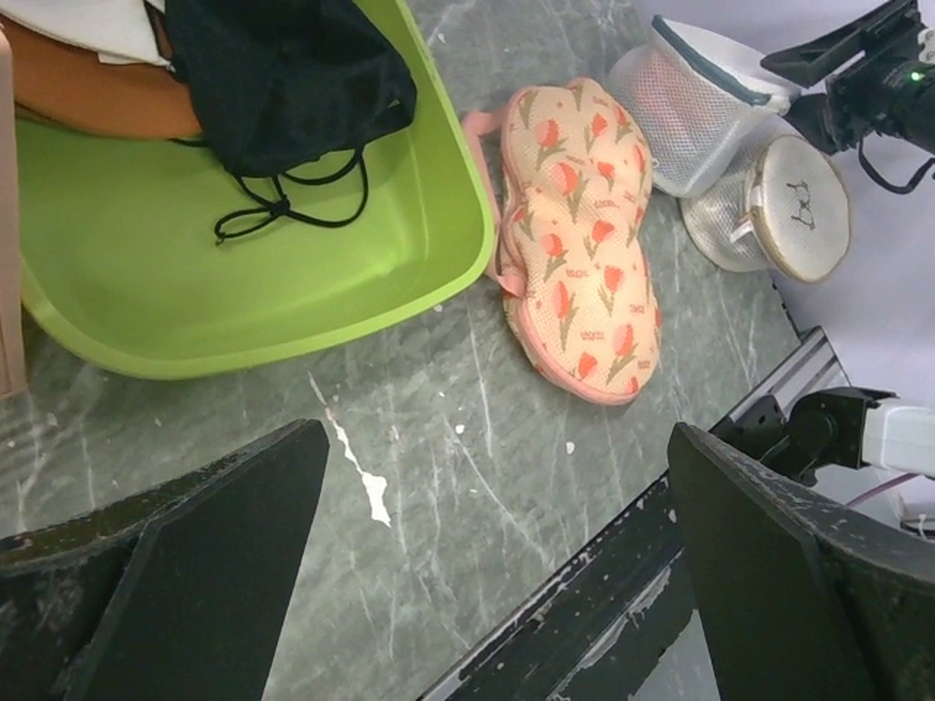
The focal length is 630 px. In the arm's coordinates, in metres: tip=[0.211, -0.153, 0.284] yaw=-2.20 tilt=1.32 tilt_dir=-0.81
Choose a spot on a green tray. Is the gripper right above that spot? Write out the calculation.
Green tray: pixel (171, 305)
Going straight down, the gripper lands at: (224, 526)
Error right in the image ≈ -0.052 m
Error up in the image ≈ 0.123 m
Image right, in the arm's axes = (cos(yaw), sin(yaw)) = (cos(-2.20), sin(-2.20)) = (-0.589, -0.808)
Image up, in the arm's axes = (-sin(yaw), cos(yaw)) = (0.808, -0.589)
Move = error right * image right + error up * image up = -0.052 * (-0.589, -0.808) + 0.123 * (0.808, -0.589) = (0.130, -0.030) m
Goal = tip + move = (0.211, -0.153) + (0.130, -0.030) = (0.341, -0.183) m
Distance to move = sqrt(0.130^2 + (-0.030)^2) = 0.133 m
Lined up (within 0.02 m)? 0.133 >= 0.02, so no
